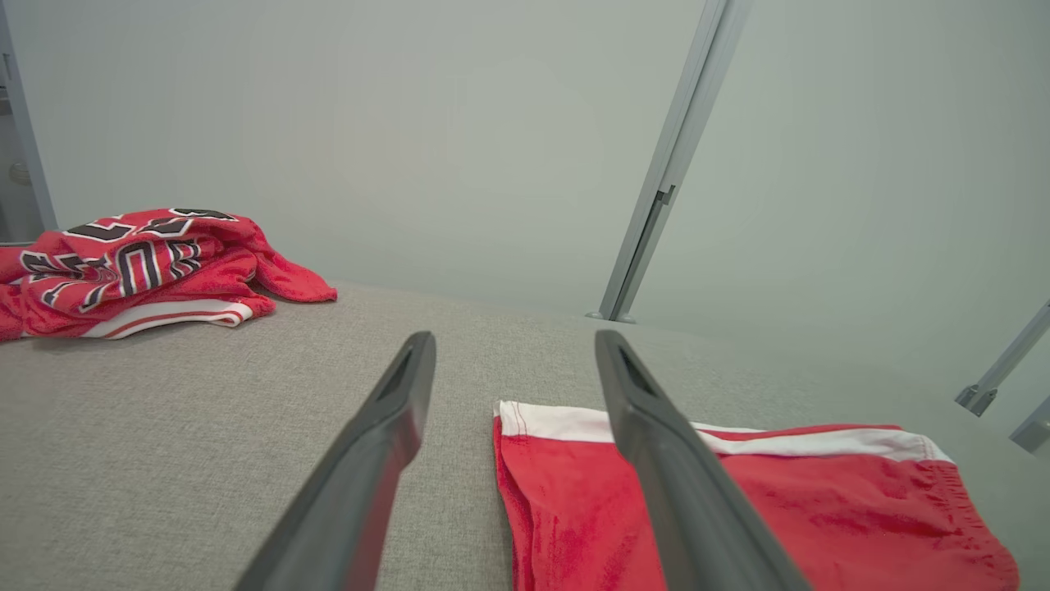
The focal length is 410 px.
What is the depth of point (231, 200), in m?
0.619
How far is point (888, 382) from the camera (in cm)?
49.6
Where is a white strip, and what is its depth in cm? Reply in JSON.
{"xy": [216, 310], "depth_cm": 31.1}
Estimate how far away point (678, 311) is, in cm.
79.8
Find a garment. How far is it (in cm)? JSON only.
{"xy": [143, 269], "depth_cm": 26.5}
